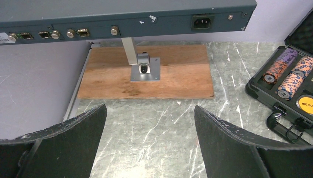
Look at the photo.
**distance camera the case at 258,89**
~451 mm

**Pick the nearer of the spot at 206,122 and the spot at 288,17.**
the spot at 206,122

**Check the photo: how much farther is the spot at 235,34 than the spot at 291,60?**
~113 mm

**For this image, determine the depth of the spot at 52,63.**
~479 mm

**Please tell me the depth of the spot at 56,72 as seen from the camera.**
~495 mm

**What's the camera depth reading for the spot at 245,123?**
~453 mm

